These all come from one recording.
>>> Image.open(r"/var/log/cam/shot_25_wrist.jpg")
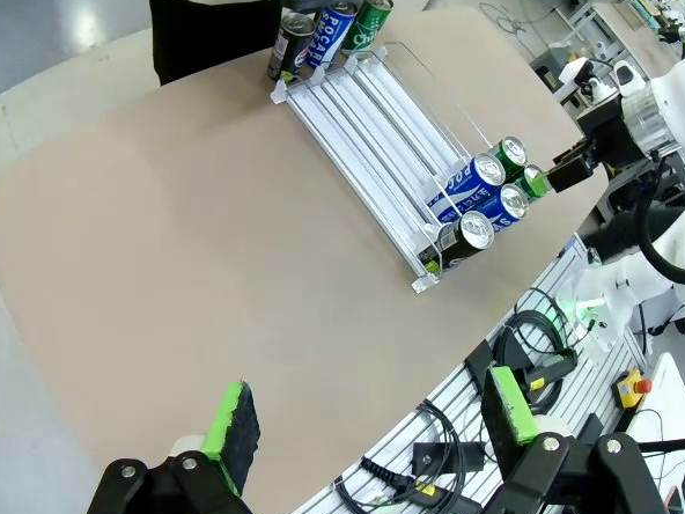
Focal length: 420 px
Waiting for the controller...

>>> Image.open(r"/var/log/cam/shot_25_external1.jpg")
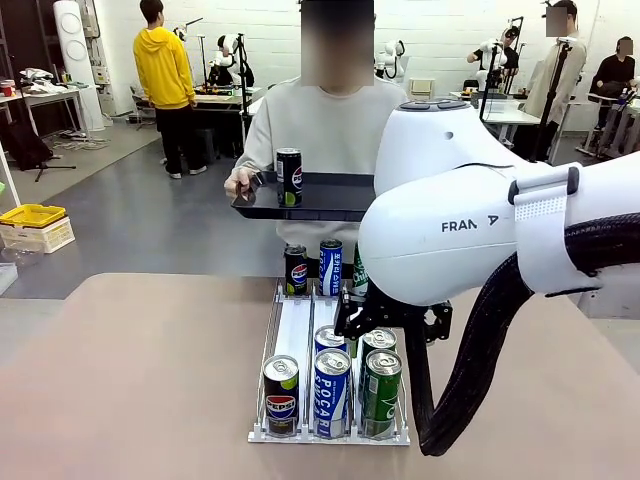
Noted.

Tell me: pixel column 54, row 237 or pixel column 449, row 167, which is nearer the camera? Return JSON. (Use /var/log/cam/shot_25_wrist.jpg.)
{"estimate": "pixel column 54, row 237"}
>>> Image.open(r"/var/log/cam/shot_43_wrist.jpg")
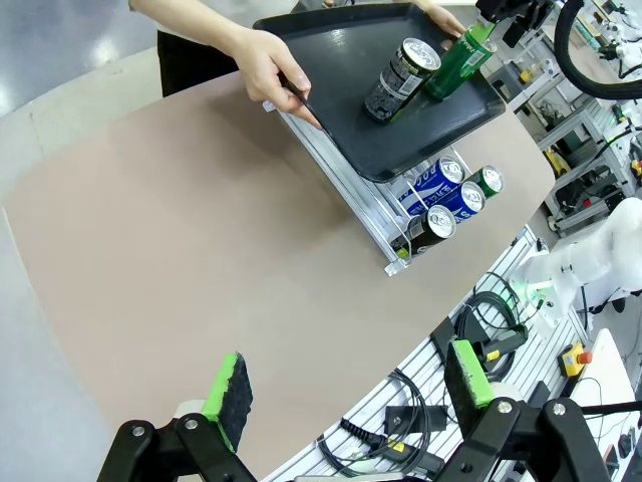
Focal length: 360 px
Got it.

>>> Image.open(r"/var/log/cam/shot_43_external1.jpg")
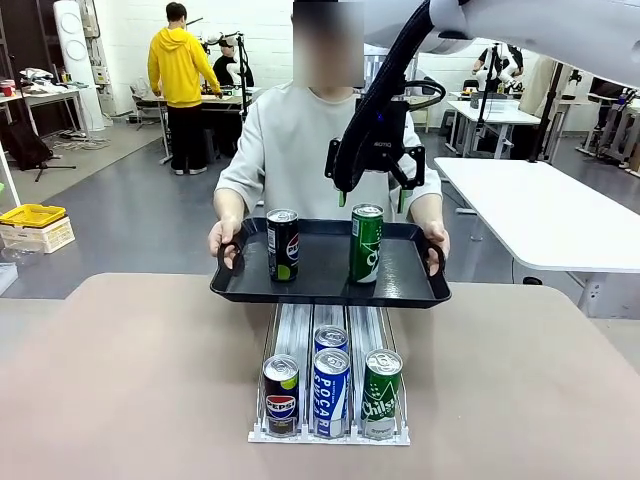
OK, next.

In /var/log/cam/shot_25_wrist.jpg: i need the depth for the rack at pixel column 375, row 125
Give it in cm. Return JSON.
{"estimate_cm": 66.9}
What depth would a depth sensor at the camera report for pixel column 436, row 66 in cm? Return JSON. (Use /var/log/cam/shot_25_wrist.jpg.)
{"estimate_cm": 79.0}
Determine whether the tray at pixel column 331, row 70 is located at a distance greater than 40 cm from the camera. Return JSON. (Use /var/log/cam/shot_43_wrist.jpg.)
{"estimate": true}
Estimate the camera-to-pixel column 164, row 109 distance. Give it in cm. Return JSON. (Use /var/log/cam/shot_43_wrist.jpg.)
{"estimate_cm": 55.5}
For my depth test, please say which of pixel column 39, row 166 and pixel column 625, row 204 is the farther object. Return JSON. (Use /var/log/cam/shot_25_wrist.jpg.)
{"estimate": "pixel column 625, row 204"}
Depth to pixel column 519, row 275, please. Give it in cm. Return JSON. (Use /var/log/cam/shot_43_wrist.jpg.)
{"estimate_cm": 91.7}
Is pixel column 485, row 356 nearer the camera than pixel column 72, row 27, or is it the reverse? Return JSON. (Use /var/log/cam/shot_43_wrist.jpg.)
{"estimate": "pixel column 485, row 356"}
